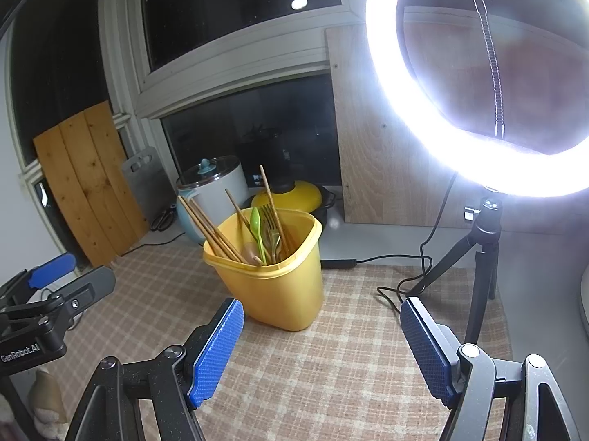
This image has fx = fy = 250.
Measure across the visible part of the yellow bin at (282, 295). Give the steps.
True size ~ 13.3 cm
Edges: (216, 271), (320, 269)
Apparent size = sqrt((320 - 216)**2 + (271 - 269)**2) = 104 px
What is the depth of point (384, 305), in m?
0.35
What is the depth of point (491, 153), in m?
0.16
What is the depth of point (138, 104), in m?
0.55
